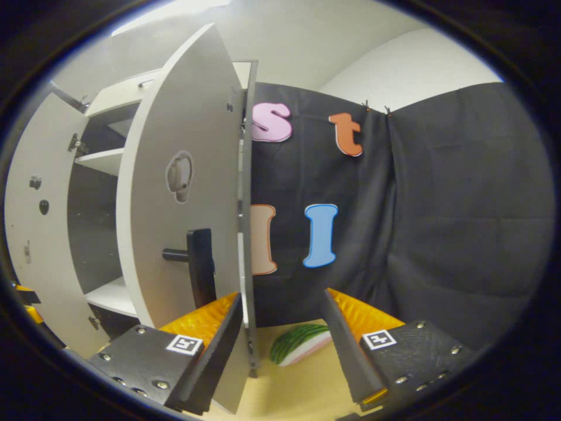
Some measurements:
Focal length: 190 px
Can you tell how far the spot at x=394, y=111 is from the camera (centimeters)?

92.2cm.

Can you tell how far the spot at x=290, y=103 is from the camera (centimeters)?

77.7cm.

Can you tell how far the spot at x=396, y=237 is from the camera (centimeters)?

88.9cm.

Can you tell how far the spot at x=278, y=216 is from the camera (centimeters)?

74.7cm.

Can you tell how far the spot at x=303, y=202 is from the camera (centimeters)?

77.6cm.

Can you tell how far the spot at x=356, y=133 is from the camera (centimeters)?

88.1cm.

